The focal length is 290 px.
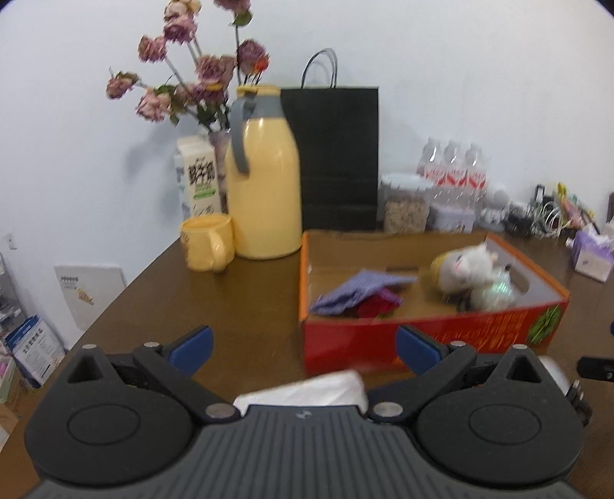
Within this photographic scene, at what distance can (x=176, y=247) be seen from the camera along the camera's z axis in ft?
1.922

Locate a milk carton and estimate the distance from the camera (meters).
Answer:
[198, 180], 0.546 meters

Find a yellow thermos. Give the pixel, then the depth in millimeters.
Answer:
(265, 180), 467 millimeters

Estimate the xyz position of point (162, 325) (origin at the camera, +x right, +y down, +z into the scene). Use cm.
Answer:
(-18.8, 9.1, 33.8)

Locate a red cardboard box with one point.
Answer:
(433, 331)

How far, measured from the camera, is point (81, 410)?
0.149 feet

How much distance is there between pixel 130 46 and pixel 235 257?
0.731 metres

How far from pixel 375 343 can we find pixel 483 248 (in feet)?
0.628

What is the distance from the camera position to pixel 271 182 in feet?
1.549

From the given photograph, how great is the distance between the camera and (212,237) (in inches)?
17.25

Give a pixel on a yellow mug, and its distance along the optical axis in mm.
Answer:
[207,242], 450 mm

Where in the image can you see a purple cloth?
[357, 288]

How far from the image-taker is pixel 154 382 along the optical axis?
0.233 ft

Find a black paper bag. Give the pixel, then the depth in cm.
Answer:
(338, 157), 58.0 cm

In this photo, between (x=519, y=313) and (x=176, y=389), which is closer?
(x=176, y=389)

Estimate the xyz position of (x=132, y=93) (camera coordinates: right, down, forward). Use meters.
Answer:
(-0.497, -0.472, 0.616)

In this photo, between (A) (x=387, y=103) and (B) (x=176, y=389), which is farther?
(A) (x=387, y=103)

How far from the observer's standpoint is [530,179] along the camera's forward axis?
2.145 feet

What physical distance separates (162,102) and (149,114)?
37 millimetres

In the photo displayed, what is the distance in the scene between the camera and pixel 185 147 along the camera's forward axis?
520mm

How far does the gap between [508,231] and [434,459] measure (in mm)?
820

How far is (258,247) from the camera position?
0.509m

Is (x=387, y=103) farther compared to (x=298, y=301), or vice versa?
(x=387, y=103)
